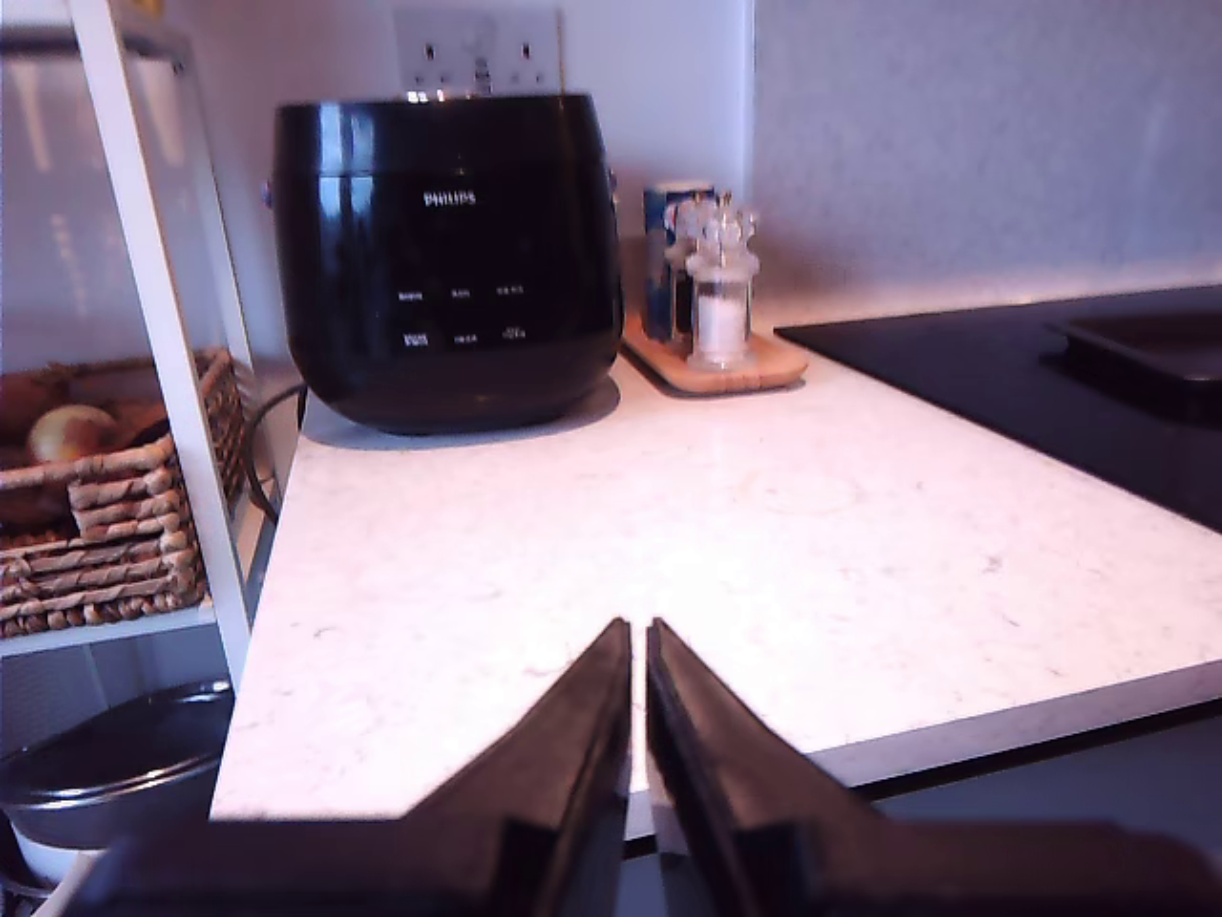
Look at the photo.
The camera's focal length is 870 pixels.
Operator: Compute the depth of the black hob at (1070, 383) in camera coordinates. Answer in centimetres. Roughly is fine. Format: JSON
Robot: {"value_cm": 71}
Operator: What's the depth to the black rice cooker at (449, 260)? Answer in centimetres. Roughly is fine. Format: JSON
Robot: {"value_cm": 55}
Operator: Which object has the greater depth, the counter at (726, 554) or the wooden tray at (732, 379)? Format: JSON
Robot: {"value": "wooden tray"}
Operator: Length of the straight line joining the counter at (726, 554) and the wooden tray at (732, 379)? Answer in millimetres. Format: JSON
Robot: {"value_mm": 295}
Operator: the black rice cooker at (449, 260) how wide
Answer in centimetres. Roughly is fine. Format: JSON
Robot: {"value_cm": 22}
